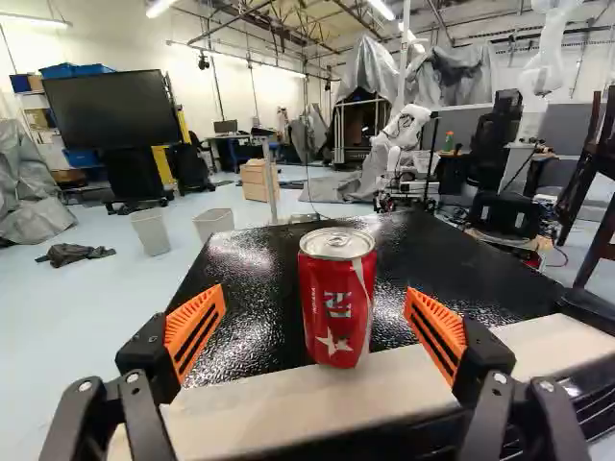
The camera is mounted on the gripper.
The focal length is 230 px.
### Could you figure out which of the red can at pixel (336, 299) and point (403, 366) is farther away? Tell me briefly.
Point (403, 366), I'd say.

### Kindly provide the distance between point (464, 190) and the red can at pixel (336, 299). Roughly is fine. Tell me briefly.
Straight line: 326 centimetres.

### Tell me the distance from the viewpoint to point (245, 82). Roughly is fine. Tell me briefly.
Close to 648 centimetres.

### Is it more than 10 centimetres from the camera to point (297, 330)?
yes

